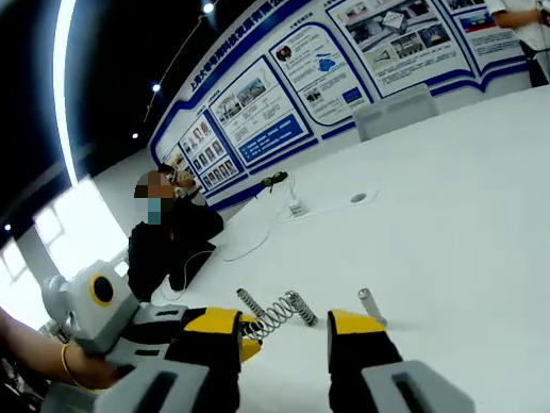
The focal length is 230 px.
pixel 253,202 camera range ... 1.09 meters
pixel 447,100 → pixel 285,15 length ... 1.76 meters
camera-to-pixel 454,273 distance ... 0.18 meters
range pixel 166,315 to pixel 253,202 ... 0.93 meters
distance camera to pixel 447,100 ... 1.37 meters
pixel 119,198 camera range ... 3.92 meters
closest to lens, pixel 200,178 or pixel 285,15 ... pixel 285,15
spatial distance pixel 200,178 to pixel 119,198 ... 1.98 meters
